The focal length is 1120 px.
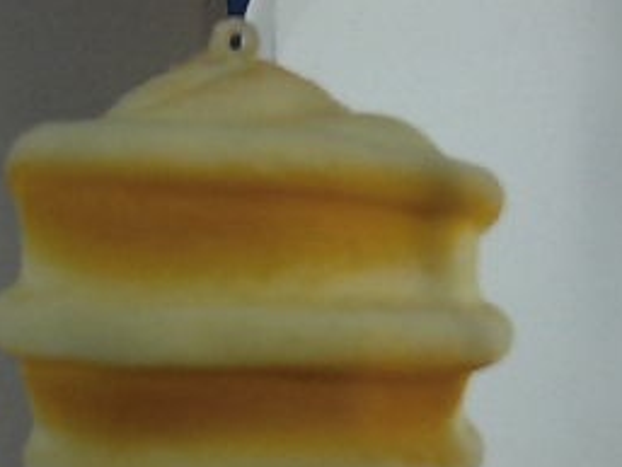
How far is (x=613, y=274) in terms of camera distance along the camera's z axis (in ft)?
1.24

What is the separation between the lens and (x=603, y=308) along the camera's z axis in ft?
1.25

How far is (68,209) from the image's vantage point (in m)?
0.12

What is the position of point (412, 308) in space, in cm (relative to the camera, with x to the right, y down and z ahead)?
(1.1, 0.8, 12.2)

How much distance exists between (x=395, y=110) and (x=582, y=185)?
0.06 m

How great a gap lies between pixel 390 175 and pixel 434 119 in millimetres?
239

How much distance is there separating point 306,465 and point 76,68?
0.25 metres

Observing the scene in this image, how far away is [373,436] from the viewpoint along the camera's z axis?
0.394 ft

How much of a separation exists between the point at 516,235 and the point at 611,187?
0.106ft

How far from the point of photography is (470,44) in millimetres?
348

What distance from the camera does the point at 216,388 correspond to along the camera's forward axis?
11.6cm

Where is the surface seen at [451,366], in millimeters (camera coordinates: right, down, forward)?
(15, 14, 123)

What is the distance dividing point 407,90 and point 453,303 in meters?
0.23

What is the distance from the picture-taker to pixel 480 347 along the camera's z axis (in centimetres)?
12.5

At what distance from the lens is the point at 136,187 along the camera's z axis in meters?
0.12

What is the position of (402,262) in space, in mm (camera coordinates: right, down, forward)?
(10, 3, 122)

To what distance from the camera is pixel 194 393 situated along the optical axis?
11.6 cm
